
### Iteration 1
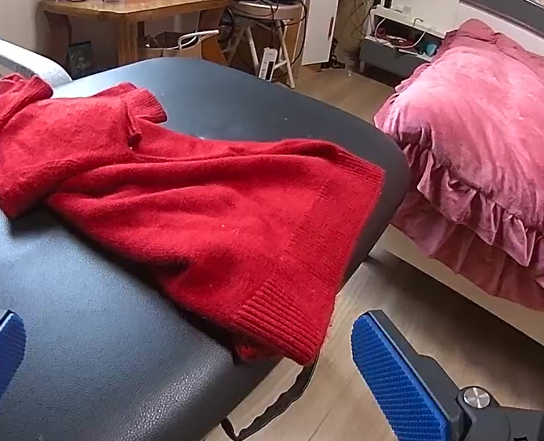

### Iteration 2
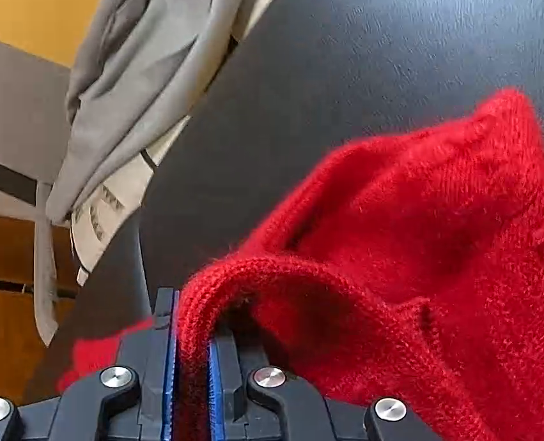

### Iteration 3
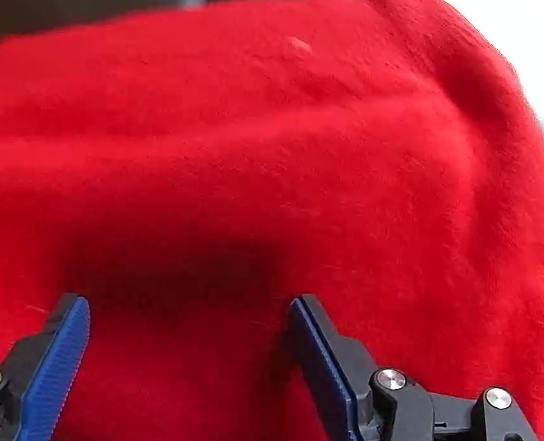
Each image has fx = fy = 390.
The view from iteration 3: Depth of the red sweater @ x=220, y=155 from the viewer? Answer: ~139 mm
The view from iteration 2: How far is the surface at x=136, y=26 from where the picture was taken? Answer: ~592 mm
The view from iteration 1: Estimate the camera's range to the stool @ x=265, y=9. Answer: ~1501 mm
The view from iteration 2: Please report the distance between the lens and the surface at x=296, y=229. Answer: ~159 mm
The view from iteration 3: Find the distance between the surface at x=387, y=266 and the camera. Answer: ~130 mm
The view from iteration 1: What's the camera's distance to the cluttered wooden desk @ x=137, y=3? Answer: ~1072 mm
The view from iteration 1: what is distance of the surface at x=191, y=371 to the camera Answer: ~277 mm
